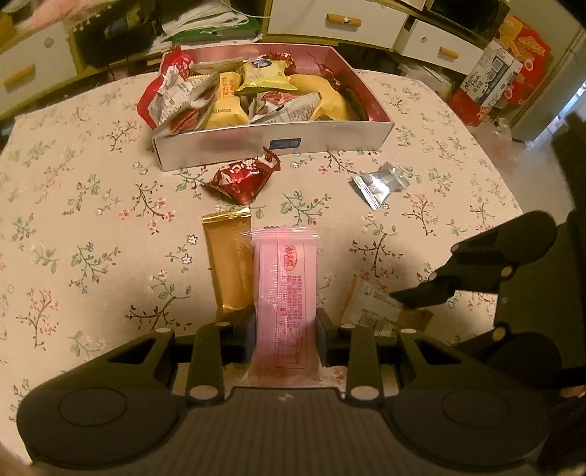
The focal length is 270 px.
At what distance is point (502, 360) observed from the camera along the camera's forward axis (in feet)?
0.286

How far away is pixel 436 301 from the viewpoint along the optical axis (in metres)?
0.164

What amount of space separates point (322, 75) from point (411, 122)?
0.157 meters

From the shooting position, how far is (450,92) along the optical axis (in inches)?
38.55

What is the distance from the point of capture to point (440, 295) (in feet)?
0.527

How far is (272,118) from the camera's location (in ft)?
0.776

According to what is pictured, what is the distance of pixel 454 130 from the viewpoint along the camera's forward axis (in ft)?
1.236

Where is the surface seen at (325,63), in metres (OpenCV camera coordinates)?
(0.064, -0.298, 0.356)

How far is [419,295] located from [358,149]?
0.192 meters

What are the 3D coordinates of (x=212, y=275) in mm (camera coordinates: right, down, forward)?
(-57, 20, 211)

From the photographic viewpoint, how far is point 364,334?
0.093 m

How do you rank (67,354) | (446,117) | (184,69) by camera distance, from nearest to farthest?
(67,354)
(184,69)
(446,117)

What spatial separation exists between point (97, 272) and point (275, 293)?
0.531ft

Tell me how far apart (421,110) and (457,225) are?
22.9 cm

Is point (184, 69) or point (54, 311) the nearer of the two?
point (54, 311)

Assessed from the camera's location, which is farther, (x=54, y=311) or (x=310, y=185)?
(x=310, y=185)

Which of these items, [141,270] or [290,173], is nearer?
[141,270]

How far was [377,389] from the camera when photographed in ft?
0.197

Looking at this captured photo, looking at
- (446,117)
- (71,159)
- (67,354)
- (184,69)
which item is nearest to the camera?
(67,354)

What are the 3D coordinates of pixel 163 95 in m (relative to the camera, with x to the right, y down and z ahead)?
(-0.112, -0.144, 0.205)

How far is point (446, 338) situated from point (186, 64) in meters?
0.415

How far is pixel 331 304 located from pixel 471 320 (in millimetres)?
164

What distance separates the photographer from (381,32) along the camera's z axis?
2.145 ft
